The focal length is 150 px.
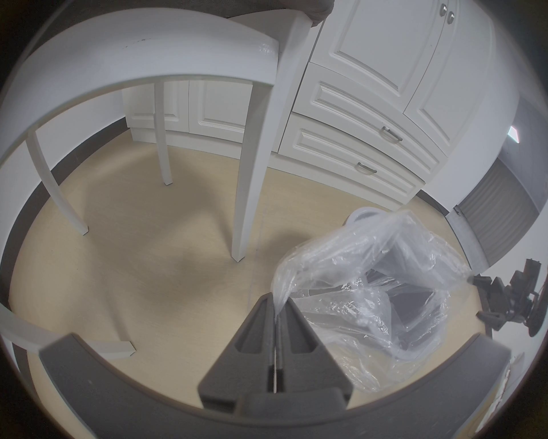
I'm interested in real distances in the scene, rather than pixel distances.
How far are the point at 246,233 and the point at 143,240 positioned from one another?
29.6 cm

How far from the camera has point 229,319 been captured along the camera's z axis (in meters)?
0.27

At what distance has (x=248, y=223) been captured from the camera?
247 mm

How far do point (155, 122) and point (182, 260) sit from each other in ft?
1.21

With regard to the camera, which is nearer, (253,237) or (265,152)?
(265,152)

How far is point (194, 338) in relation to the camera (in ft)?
0.73

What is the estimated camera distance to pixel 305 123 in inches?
19.13

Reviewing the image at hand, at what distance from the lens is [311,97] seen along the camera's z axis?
0.40 m

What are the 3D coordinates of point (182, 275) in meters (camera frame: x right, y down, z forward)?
(-0.207, 0.126, 0.293)

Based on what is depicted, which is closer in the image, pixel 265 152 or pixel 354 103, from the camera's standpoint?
pixel 265 152

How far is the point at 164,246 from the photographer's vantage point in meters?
0.32

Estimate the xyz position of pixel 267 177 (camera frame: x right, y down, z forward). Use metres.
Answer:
(-0.027, -0.181, 0.614)

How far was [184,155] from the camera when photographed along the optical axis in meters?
0.57

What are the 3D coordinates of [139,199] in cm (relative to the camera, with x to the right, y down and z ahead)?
(-43.6, -6.6, 37.4)

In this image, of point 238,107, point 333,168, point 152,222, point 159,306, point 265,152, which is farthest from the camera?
point 333,168

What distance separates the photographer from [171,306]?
0.804 ft

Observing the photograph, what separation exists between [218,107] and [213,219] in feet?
1.40

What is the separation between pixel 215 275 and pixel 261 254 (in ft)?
0.42

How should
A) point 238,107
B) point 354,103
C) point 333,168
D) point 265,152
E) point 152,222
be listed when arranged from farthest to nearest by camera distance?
1. point 333,168
2. point 238,107
3. point 354,103
4. point 152,222
5. point 265,152

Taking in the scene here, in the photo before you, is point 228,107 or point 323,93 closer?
point 323,93

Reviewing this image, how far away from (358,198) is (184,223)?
792 millimetres

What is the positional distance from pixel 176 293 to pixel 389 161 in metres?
0.89

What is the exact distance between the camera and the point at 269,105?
0.11 m
